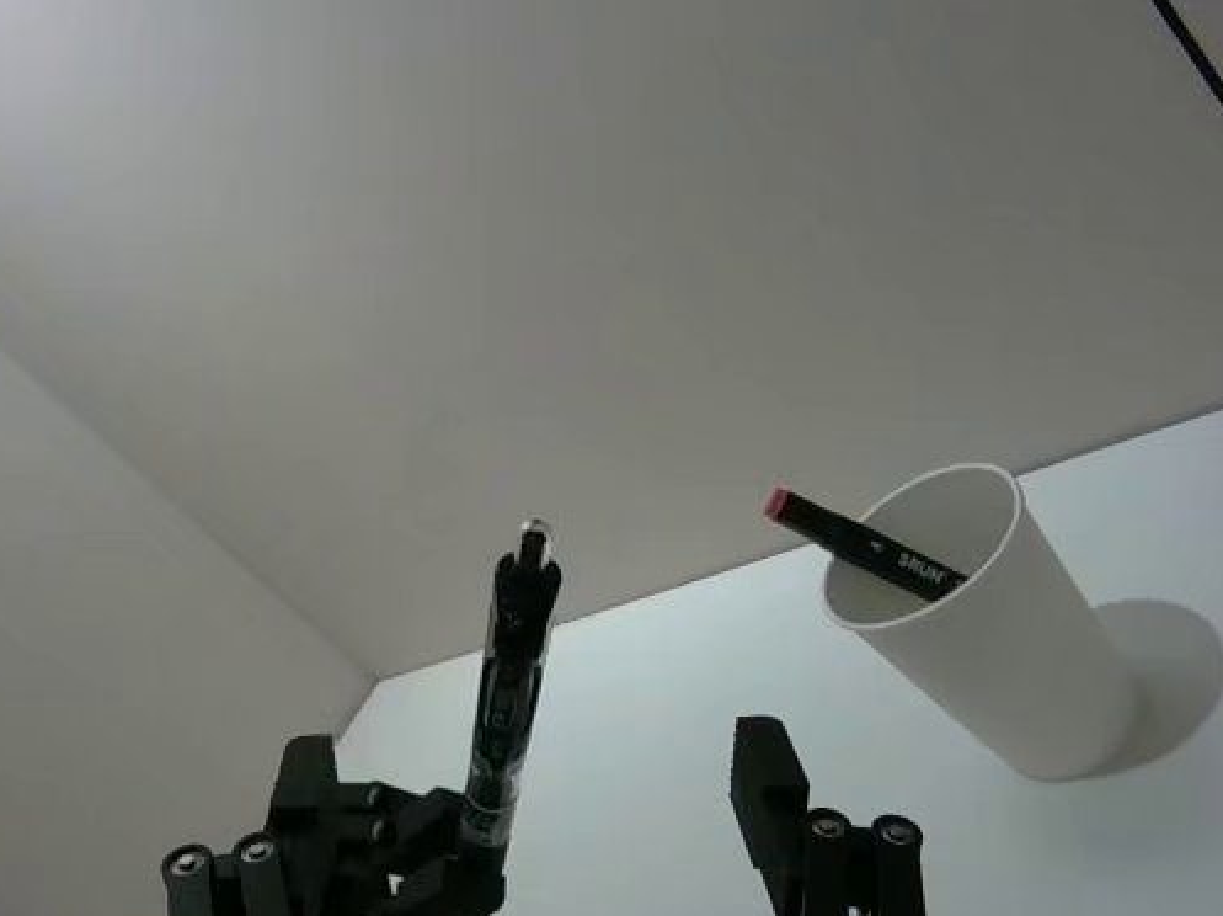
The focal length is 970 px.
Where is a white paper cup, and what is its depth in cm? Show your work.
Pixel: (1012, 653)
Opposite edges: (934, 700), (1054, 553)
Size in pixels = sqrt((1054 - 934)**2 + (700 - 553)**2) = 190 px
Real size ~ 7.3 cm
Depth = focal length * real size / size in pixels = 970 * 7.3 / 190 = 37.3 cm
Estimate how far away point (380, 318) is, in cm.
71.2
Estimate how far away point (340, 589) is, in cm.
105.5
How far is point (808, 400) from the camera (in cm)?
59.3
